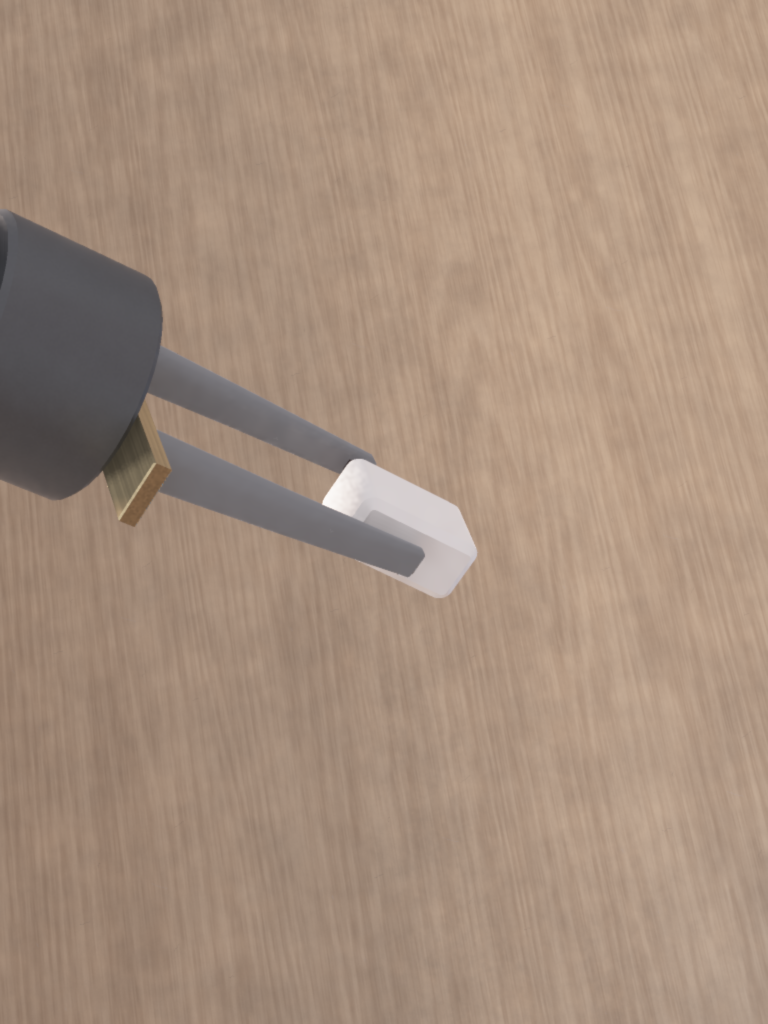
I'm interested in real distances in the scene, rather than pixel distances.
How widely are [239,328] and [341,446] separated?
58.30 inches

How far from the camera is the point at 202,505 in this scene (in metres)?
0.601

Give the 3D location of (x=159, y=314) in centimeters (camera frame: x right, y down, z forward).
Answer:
(-6.5, -5.7, 59.3)

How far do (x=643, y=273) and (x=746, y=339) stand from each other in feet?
0.431

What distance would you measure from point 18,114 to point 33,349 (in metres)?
1.782

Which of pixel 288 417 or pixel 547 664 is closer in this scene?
pixel 288 417

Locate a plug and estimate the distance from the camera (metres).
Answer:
[408, 523], 0.647 metres

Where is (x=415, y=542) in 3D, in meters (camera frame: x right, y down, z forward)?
(0.010, 0.010, 0.650)

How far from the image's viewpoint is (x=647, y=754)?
1.934m

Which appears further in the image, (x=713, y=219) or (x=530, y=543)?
(x=713, y=219)

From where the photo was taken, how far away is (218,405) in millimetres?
662

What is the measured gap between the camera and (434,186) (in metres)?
2.228

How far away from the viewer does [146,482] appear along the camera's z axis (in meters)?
0.568

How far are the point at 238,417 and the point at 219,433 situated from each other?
4.699 feet

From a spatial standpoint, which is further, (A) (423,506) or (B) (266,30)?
(B) (266,30)

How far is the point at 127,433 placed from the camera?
587mm

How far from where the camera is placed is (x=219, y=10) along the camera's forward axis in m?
2.340

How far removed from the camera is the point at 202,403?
0.660 metres
